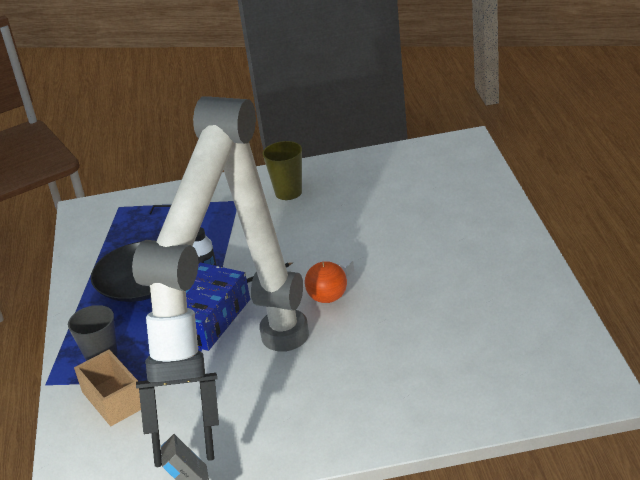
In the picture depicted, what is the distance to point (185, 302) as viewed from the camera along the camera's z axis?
4.965ft

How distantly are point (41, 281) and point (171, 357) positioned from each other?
2.33m

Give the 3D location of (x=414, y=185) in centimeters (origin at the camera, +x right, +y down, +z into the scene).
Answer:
(20.2, -11.7, 225.6)

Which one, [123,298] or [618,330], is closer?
[123,298]

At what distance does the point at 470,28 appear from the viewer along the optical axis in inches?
188.39

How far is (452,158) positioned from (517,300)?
1.691 ft

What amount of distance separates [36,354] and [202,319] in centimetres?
169.1

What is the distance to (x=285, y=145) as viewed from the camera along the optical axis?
2.26 m

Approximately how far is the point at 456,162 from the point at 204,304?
719 mm

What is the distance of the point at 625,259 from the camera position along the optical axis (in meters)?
3.43

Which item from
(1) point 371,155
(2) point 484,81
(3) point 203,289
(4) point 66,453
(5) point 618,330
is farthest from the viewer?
(2) point 484,81

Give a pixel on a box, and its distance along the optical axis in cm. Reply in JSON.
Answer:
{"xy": [182, 461], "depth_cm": 151.5}

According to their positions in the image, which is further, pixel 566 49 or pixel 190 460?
pixel 566 49

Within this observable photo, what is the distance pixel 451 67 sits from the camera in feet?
15.38

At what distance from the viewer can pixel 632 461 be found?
2.74 m

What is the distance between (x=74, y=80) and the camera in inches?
197.55

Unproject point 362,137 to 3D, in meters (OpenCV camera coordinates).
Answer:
(0.158, -0.381, 3.912)

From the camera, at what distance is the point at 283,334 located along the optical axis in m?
1.85
